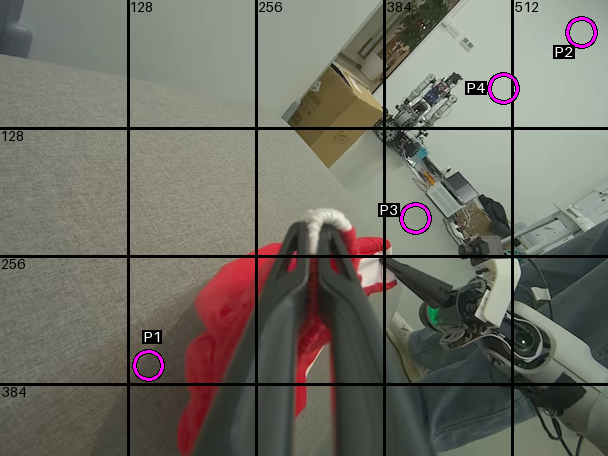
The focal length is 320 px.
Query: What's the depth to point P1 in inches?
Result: 7.3 in.
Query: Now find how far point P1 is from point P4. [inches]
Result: 141.4 in.
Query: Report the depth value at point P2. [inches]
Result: 99.1 in.
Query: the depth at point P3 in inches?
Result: 88.3 in.
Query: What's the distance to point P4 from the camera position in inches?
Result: 112.3 in.
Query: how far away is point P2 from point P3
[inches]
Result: 90.3 in.
